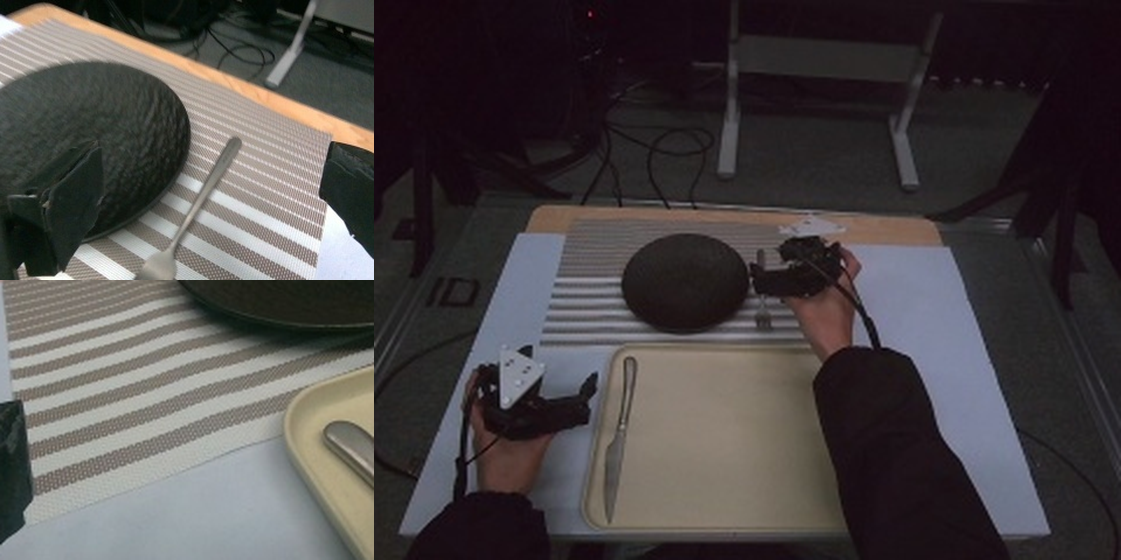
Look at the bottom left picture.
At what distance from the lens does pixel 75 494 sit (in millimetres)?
190

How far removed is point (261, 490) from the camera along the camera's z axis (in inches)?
7.17

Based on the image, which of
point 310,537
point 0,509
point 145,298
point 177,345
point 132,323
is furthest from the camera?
point 145,298

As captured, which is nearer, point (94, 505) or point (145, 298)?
point (94, 505)

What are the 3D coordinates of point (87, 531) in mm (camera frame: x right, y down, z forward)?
(-41, 46, 177)

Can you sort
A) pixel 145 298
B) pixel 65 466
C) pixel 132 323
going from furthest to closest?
pixel 145 298
pixel 132 323
pixel 65 466

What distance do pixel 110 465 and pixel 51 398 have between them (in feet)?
0.209

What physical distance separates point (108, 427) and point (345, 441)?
11.4 centimetres

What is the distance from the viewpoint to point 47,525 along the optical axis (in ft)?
0.590

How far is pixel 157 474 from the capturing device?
0.193 metres

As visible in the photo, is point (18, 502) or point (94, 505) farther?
point (94, 505)

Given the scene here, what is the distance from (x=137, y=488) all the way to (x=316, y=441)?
8.3 centimetres

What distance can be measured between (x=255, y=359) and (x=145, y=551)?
12.8cm

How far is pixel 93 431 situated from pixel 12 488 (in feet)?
0.433

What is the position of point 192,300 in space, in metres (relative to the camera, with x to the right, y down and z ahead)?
(0.004, -0.085, 0.297)

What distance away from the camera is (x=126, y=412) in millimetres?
224

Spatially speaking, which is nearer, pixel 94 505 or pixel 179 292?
pixel 94 505

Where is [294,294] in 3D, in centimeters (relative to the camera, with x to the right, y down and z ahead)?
(7.1, -8.2, 27.3)

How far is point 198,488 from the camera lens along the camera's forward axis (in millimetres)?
186

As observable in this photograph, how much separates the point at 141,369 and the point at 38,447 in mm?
73

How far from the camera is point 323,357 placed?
23.9 cm

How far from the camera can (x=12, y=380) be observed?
252 mm

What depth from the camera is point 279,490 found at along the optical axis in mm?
181
